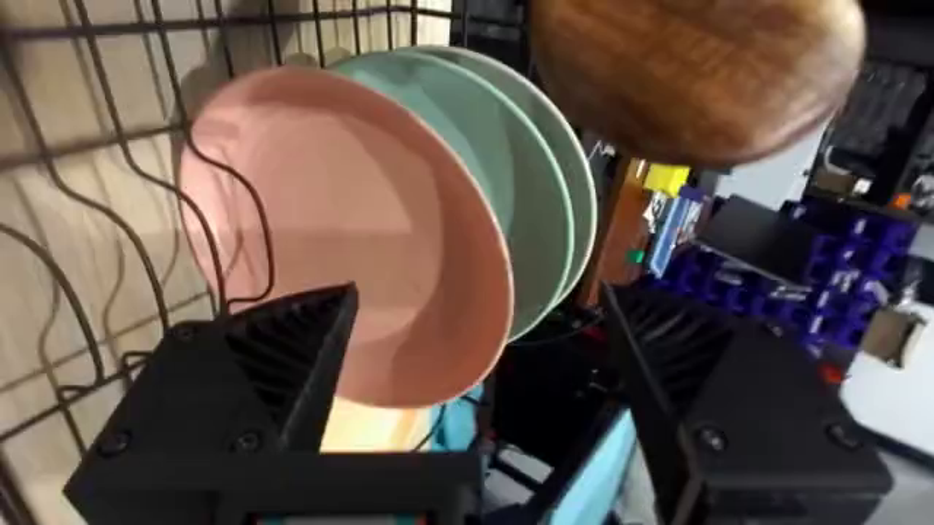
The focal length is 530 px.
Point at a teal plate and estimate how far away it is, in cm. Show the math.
Location: (485, 126)
Edges: (402, 50), (561, 289)
Span in pixels = √((561 - 402)² + (289 - 50)²) = 287 px
Real span ≈ 13.9 cm
Depth = focal length · real span / span in pixels = 530 · 13.9 / 287 = 25.7 cm
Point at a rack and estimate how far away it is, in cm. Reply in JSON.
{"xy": [114, 66], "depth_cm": 22.7}
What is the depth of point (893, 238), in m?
2.949
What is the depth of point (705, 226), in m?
2.380
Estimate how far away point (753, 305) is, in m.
3.454
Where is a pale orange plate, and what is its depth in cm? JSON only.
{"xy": [384, 223], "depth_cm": 25.7}
